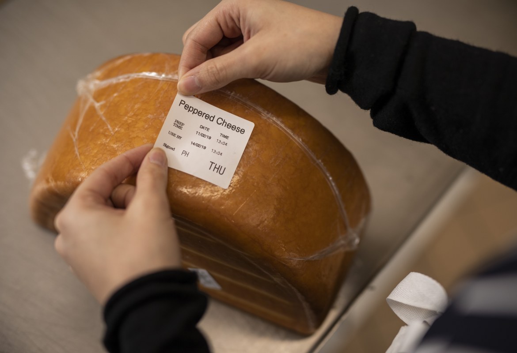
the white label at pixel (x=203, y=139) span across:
5.1 centimeters.
